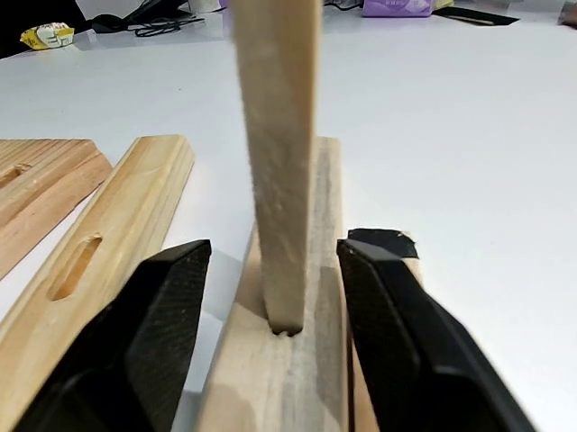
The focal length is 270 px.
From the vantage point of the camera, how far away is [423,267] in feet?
0.367

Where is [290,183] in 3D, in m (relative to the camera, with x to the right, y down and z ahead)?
(0.002, -0.010, 0.054)

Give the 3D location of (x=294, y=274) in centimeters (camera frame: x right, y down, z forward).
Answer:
(0.3, 1.1, 7.0)

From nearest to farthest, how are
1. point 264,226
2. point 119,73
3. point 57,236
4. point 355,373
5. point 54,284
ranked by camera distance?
1. point 264,226
2. point 355,373
3. point 54,284
4. point 57,236
5. point 119,73

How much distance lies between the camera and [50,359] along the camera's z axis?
85 mm

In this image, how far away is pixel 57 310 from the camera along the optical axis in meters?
0.098

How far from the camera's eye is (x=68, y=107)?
0.939 feet

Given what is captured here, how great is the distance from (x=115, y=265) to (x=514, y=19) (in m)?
0.574

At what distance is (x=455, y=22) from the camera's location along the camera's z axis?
0.389m

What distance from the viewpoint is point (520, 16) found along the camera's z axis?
39.0 centimetres

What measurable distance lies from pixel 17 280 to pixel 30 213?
34 mm

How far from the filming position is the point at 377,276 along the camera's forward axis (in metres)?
0.069

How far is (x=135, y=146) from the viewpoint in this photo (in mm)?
171

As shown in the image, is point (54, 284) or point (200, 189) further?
point (200, 189)

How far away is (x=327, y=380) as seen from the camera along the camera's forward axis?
0.254 feet

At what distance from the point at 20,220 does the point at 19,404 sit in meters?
0.098

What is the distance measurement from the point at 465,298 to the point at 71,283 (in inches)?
5.87

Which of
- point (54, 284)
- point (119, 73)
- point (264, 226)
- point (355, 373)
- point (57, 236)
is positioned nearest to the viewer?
point (264, 226)

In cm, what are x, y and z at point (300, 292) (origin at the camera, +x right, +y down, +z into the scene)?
(0.5, 1.7, 7.5)

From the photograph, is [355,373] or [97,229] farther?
[97,229]

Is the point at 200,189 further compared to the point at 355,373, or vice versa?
the point at 200,189

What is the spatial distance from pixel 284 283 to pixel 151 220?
0.285 feet

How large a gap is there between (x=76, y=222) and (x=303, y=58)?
0.434 ft
